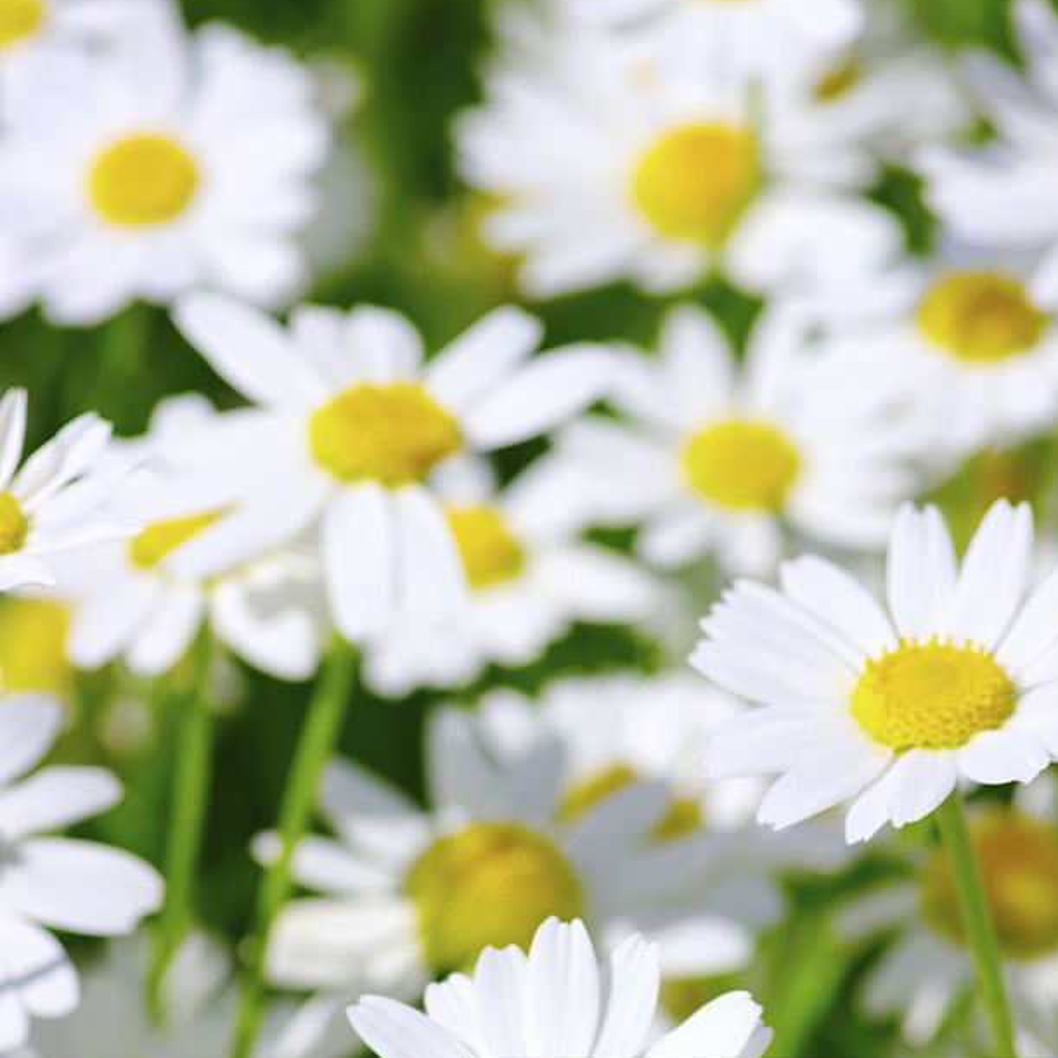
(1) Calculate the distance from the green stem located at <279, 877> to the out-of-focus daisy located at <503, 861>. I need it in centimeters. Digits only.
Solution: 3.2
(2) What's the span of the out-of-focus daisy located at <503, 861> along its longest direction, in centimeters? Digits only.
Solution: 5.2
